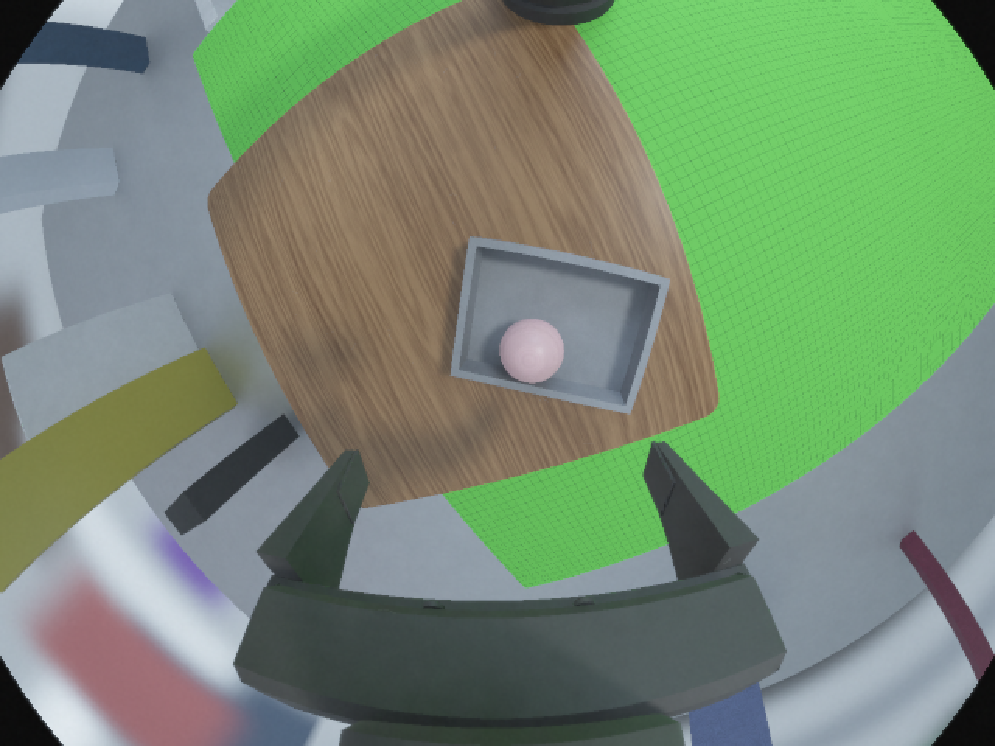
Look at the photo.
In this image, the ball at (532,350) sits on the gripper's right.
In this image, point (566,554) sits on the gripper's right.
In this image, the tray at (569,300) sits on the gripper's right.
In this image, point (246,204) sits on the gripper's left.
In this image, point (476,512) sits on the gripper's left.
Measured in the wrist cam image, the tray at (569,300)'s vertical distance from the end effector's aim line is 2 cm up.
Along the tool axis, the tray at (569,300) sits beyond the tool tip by 14 cm.
